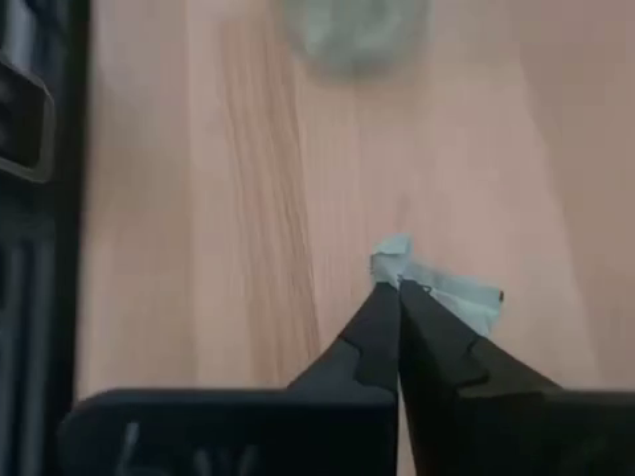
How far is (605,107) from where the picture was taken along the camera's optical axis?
154 millimetres

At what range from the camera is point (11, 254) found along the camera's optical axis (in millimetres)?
176

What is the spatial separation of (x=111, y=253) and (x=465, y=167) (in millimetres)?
142

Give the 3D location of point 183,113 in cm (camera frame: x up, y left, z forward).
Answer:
(5.3, 5.6, 18.6)

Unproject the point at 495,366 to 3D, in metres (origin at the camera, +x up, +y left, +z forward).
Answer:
(-0.019, -0.027, 0.062)

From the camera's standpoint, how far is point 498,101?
162 millimetres

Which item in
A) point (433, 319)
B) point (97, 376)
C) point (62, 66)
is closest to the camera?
point (433, 319)

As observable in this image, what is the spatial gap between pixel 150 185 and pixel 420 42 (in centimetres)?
12.6

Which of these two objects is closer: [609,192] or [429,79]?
[609,192]

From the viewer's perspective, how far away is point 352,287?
0.154 meters

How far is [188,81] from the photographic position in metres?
0.190

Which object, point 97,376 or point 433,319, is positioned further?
point 97,376

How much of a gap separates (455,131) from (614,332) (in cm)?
9.0

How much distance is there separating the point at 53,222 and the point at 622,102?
0.738 ft

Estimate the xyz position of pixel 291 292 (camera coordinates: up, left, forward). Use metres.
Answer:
(-0.020, 0.009, 0.158)

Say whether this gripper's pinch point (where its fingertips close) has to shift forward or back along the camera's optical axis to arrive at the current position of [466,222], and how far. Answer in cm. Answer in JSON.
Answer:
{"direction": "forward", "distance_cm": 4.5}

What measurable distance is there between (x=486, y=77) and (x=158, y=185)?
0.139m

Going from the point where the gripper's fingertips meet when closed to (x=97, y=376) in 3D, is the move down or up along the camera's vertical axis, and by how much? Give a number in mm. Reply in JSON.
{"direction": "down", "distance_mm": 32}

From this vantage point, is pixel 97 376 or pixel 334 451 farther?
pixel 97 376

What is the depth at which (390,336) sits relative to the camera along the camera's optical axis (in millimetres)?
74

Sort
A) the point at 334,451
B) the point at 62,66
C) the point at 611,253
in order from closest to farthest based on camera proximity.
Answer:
1. the point at 334,451
2. the point at 611,253
3. the point at 62,66

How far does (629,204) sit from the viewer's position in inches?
5.66

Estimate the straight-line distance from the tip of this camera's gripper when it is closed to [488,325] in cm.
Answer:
5.2

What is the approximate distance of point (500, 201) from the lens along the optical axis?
0.500 ft

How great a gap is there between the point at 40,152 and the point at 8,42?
0.047 m

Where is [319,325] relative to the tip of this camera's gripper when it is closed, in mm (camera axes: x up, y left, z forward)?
(-12, 18, 45)

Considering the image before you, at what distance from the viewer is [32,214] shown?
17.5 centimetres
